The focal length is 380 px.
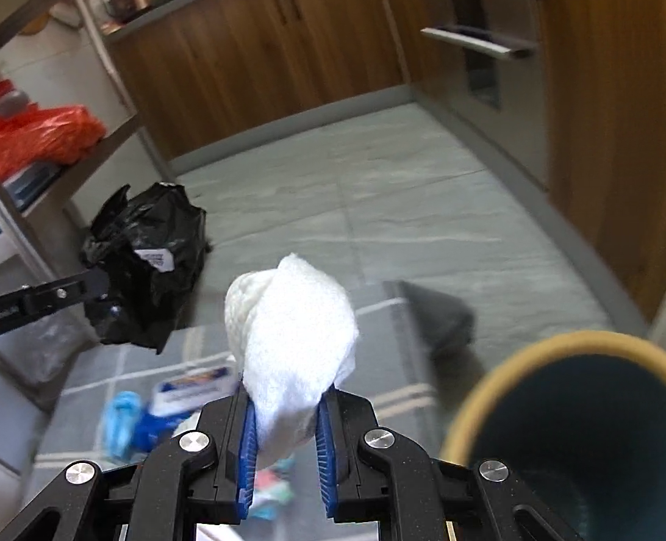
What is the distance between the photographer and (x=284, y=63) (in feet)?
4.618

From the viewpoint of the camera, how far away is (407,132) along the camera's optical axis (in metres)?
1.339

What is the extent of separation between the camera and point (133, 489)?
6.2 cm

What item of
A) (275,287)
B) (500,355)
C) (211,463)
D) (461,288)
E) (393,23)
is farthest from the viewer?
(393,23)

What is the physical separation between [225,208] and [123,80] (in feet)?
1.956

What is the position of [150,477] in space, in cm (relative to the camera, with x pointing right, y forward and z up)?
(-3.6, 6.2, -4.3)

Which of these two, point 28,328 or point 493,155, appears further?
point 493,155

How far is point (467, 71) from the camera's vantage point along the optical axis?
2.816 ft

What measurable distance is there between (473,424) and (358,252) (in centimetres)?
64.6

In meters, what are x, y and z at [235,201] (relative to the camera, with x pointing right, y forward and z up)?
(-0.338, 1.275, 0.244)

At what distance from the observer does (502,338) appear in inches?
23.85

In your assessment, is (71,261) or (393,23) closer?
(71,261)

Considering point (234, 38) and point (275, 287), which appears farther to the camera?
point (234, 38)

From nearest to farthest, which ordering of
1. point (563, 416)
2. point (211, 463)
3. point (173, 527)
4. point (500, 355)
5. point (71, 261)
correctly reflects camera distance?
point (173, 527) < point (211, 463) < point (563, 416) < point (500, 355) < point (71, 261)

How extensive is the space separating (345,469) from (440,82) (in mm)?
1301

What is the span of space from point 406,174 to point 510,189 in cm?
33.0

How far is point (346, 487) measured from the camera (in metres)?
0.069

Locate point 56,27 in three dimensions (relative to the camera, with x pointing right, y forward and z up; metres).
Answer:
(-0.989, 0.888, 0.930)

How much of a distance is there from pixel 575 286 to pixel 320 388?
2.332 feet

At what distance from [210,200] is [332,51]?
812mm

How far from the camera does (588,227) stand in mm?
554

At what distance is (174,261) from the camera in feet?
0.741

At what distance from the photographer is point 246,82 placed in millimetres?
1439
